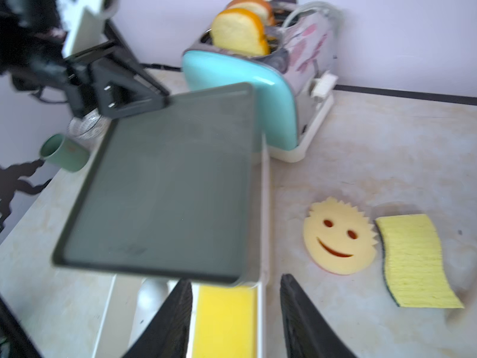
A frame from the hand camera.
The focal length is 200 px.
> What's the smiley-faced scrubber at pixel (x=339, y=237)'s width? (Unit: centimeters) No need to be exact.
10 centimeters
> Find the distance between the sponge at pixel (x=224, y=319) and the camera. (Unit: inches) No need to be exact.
9 inches
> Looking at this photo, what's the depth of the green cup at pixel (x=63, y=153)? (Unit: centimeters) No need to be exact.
54 centimeters
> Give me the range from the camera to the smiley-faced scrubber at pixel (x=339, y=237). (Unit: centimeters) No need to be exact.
30 centimeters
